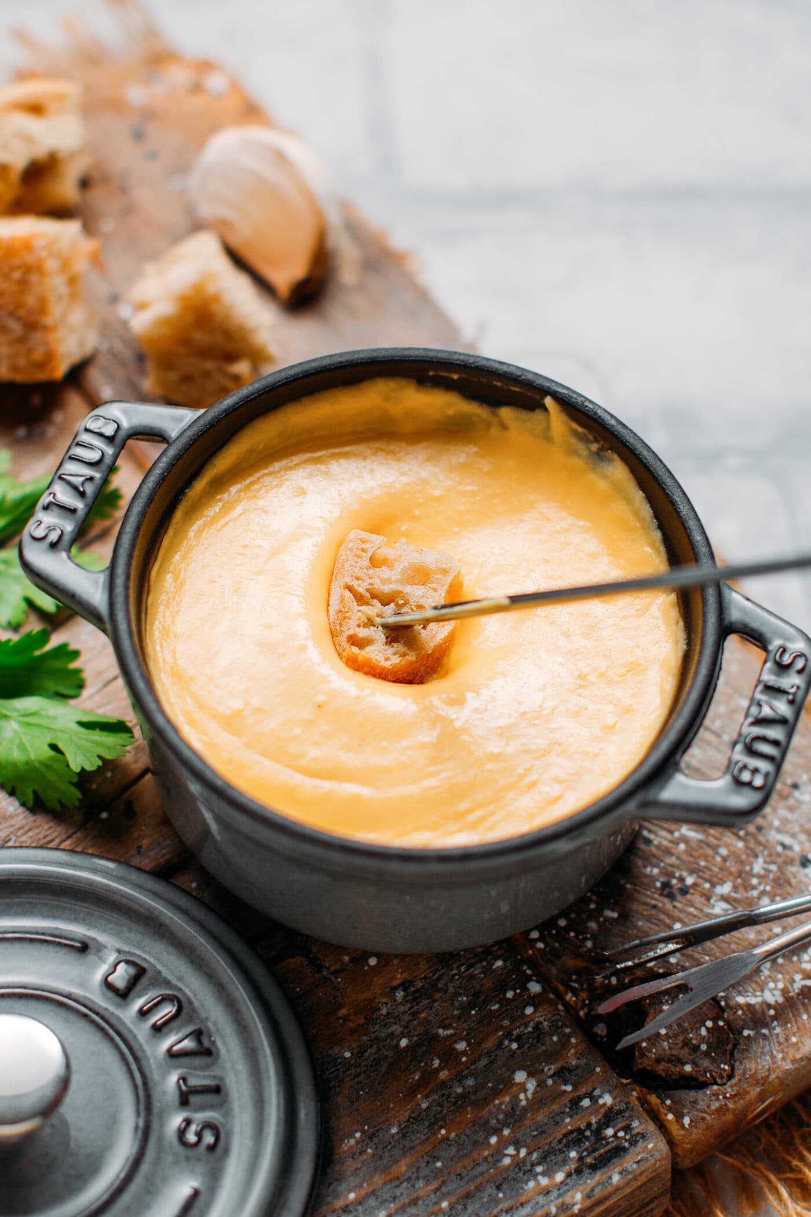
Quick check: the garlic clove located at [269, 204] wider than 0.01 m? -> yes
Jaw opening for the orange cheese sauce located at [495, 672]? Round it. -> 0.09 m or so.
Tell me the actual length of the garlic clove located at [269, 204]. Round it. -> 0.04 m end to end.
Quick one: the garlic clove located at [269, 204] or the orange cheese sauce located at [495, 672], which is farther out from the camera? -> the garlic clove
What's the camera depth reading for the pot handle located at [83, 496]? Round it. -> I'd estimate 0.28 m.
Test: the torn bread piece located at [200, 323] width greater than 0.01 m? -> yes
